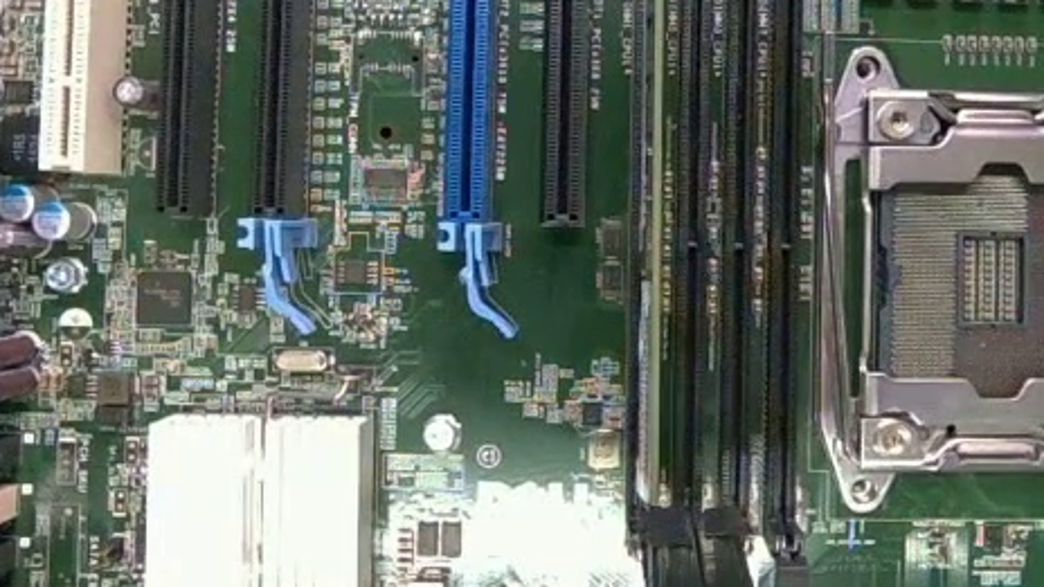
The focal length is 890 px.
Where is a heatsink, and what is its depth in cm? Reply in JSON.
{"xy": [257, 504], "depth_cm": 18.3}
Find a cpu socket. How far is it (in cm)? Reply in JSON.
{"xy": [997, 331], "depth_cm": 19.7}
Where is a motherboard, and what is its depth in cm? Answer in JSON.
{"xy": [543, 106], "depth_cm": 19.7}
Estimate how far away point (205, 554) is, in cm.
18.3
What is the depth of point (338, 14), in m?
0.197
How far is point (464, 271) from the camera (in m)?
0.181
